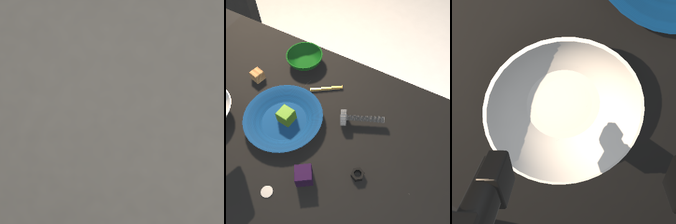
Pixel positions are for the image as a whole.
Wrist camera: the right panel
Query: Are the gripper fingertips closer than 9 inches to the bowl seen at [564, 110]?
Result: yes
